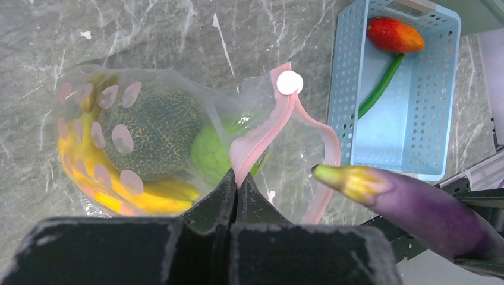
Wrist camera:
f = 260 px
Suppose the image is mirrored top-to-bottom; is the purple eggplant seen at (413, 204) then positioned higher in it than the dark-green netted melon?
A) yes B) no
A
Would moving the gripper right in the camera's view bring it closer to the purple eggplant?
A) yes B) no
A
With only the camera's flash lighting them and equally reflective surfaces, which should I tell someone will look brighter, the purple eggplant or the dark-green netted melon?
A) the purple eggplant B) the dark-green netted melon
A
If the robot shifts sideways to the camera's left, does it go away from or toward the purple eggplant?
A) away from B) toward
A
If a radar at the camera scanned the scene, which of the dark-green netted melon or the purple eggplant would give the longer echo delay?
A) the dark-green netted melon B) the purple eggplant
A
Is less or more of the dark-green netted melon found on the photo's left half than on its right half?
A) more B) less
A
